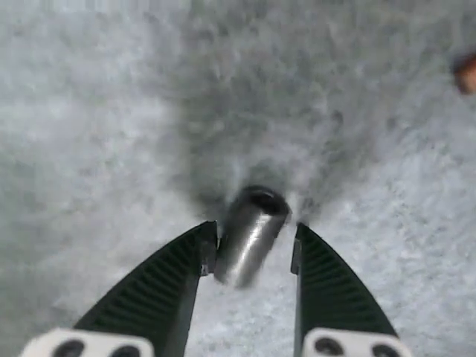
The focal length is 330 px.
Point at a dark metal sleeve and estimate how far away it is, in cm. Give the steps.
Pixel: (248, 231)
Edges: (220, 282), (271, 190)
Apparent size = √((271 − 220)² + (282 − 190)²) = 105 px
Physical size ≈ 3.8 cm
Distance = focal length × physical size ÷ apparent size = 330 × 3.8 ÷ 105 = 11.9 cm
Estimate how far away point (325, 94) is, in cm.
10.6
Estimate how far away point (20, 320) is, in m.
0.146
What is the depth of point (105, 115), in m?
0.105
